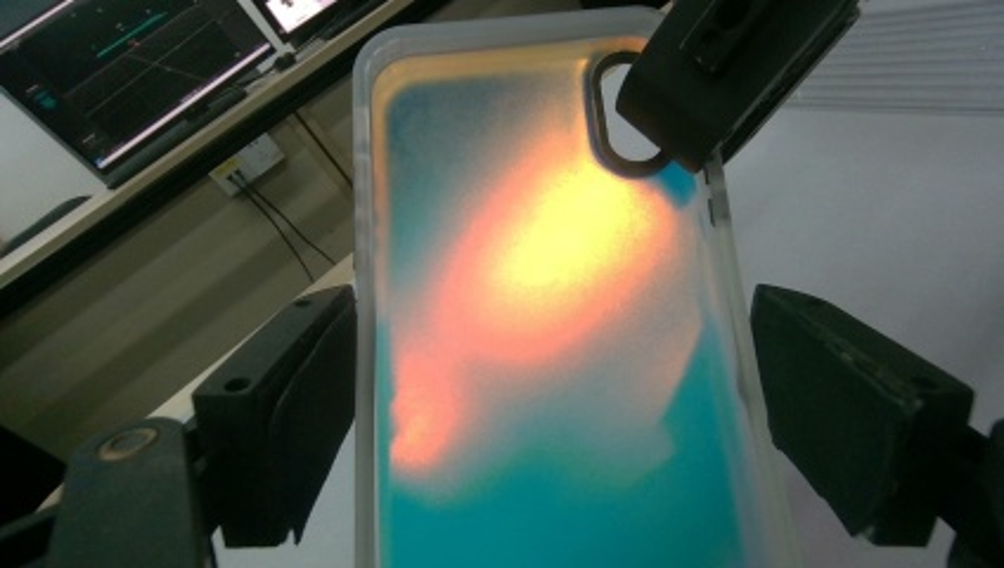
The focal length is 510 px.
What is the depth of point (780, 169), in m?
0.245
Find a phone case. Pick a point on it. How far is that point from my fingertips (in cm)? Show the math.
Where the fingertips would meet: pixel (549, 313), depth: about 11.2 cm
Phone case: pixel (557, 320), depth: about 9.2 cm
Ahead = object depth - fingertip depth = 9.2 - 11.2 = -2.0 cm
Right of the fingertips: about 0.0 cm
Down from the fingertips: about 0.0 cm
Distance = sqrt(ahead^2 + right^2 + down^2) = sqrt((-2.0)^2 + 0.0^2 + 0.0^2) = 2.0 cm
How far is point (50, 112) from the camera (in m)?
1.337
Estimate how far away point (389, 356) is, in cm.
9.0
